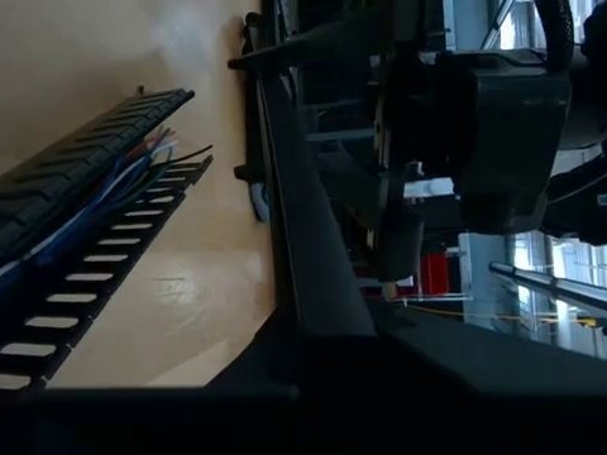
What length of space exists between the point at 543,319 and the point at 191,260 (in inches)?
183.09

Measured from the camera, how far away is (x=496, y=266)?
176.90 inches

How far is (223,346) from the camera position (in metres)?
0.39

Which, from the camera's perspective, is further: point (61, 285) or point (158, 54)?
point (158, 54)

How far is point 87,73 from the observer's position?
0.735 ft

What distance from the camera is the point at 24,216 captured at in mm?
127

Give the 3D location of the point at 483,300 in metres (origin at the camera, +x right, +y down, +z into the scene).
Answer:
(1.936, 0.786, 4.512)

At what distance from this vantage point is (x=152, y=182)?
0.843 feet

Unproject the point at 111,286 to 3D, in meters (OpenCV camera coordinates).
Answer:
(-0.080, 0.024, 0.165)

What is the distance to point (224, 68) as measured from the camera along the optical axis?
17.25 inches

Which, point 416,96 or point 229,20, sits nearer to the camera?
point 416,96

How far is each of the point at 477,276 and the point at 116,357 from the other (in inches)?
186.15

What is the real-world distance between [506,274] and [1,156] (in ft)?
15.91

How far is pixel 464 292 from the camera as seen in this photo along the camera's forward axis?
442.0 centimetres

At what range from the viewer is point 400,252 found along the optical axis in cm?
23.3

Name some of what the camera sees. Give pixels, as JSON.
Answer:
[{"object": "cables", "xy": [119, 178]}]

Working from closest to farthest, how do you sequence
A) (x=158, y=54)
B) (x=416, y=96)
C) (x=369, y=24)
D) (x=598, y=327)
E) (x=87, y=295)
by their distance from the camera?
(x=87, y=295)
(x=369, y=24)
(x=416, y=96)
(x=158, y=54)
(x=598, y=327)

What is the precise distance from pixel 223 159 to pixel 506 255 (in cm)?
469.9
